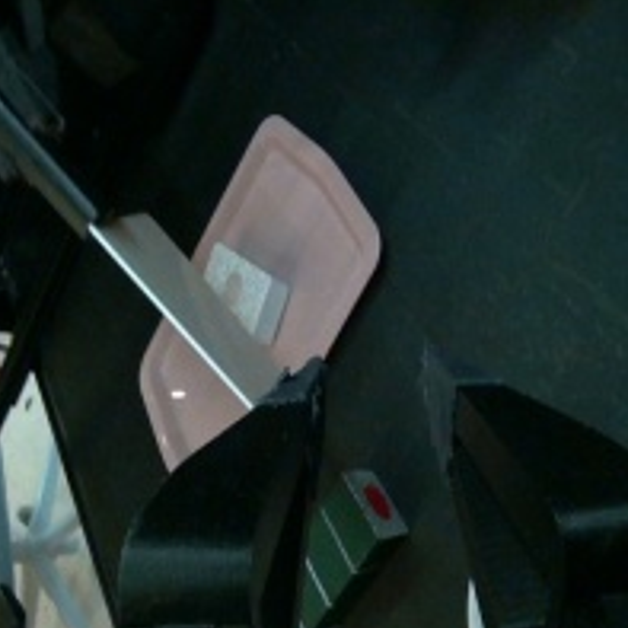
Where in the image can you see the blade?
(116, 247)

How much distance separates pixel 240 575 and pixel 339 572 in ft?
0.717

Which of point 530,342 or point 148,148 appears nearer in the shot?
point 530,342

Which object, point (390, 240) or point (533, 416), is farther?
point (390, 240)

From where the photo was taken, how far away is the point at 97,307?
21.33 inches

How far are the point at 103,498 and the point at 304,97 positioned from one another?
1.087 ft

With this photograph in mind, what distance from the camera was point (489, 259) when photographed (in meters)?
0.272

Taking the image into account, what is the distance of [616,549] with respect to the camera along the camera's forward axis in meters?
0.068

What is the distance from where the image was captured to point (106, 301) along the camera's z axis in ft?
1.742

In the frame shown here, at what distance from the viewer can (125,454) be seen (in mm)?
469

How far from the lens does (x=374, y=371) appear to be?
0.308 meters

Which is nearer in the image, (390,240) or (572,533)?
(572,533)

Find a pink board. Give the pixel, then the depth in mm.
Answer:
[275, 262], 370 mm

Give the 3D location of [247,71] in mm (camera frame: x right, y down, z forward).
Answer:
(-56, -154, 430)

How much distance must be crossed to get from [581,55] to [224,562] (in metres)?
0.274

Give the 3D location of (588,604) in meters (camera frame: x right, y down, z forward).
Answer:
(0.039, 0.031, 0.068)

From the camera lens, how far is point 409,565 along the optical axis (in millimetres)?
277

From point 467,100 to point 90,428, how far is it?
1.386 feet

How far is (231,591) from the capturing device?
71 mm
